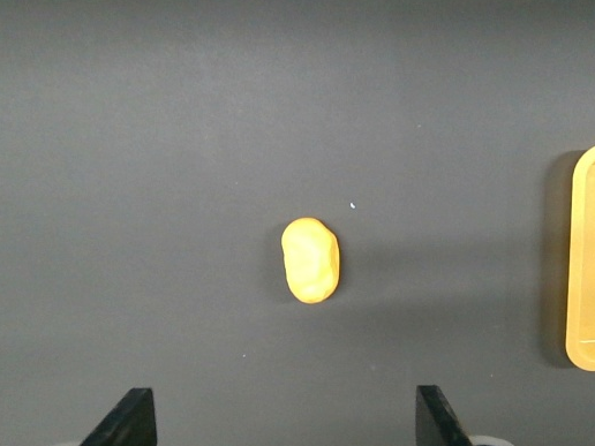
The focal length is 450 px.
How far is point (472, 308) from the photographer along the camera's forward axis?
20.66 inches

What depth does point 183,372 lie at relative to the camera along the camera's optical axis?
0.55m

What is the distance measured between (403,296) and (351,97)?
0.24 m

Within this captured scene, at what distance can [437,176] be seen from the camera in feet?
1.66

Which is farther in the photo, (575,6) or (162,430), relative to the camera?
(162,430)

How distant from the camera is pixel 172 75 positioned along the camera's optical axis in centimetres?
50.4

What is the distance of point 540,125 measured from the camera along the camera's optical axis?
49.2 cm

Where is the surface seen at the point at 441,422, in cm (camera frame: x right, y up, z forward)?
(4.0, -5.5, 11.9)

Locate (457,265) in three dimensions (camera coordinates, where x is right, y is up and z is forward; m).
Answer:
(0.189, -0.051, 0.518)

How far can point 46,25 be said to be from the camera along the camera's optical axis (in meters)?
0.50

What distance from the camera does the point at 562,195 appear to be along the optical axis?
0.50 m

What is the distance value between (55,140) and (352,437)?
1.659ft

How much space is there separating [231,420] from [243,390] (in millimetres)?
45

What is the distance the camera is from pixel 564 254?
51.0 centimetres

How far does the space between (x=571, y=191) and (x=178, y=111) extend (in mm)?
455

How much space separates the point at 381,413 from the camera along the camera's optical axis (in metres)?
0.55

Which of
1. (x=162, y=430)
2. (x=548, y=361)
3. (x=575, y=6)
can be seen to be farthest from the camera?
(x=162, y=430)

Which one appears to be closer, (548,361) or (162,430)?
(548,361)

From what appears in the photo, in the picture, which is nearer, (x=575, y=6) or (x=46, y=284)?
(x=575, y=6)

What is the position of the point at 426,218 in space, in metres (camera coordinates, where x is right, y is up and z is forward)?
(0.149, 0.005, 0.513)

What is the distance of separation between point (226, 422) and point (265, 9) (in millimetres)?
491

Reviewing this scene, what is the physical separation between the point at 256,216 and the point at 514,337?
13.60 inches

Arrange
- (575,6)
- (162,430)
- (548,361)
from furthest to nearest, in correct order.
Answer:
(162,430) > (548,361) > (575,6)
